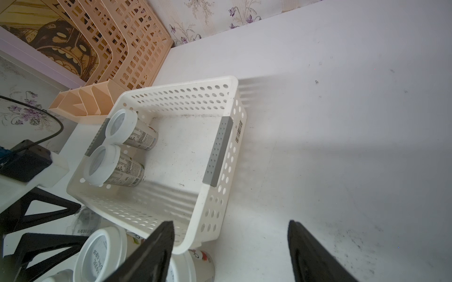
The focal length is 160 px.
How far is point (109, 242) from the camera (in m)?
0.194
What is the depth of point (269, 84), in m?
0.303
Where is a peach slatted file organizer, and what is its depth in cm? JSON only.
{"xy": [85, 104], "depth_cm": 47.8}
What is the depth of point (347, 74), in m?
0.247
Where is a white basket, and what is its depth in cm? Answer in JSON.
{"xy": [184, 111], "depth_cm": 34.9}
